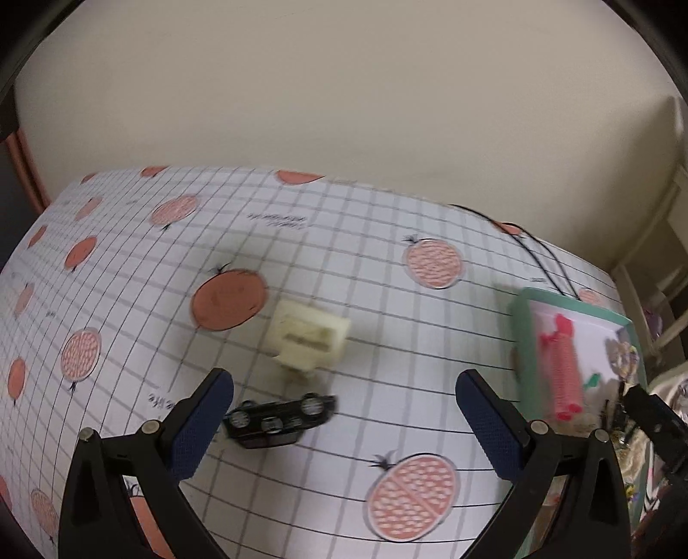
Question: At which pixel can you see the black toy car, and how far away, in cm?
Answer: (x=280, y=419), 14 cm

